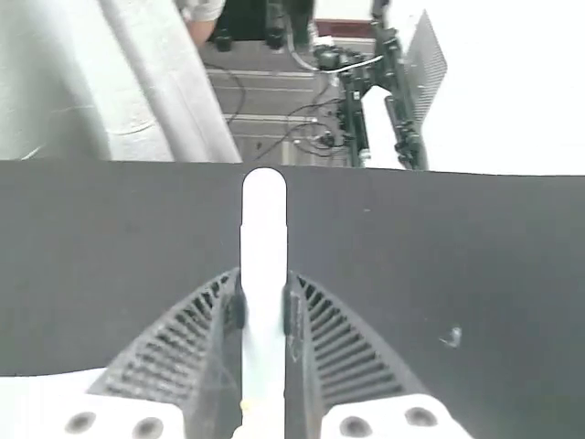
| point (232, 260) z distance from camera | 364 mm |
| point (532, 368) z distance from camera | 324 mm |
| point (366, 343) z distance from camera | 96 mm |
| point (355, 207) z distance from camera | 392 mm |
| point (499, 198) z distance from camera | 400 mm |
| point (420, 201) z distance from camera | 397 mm |
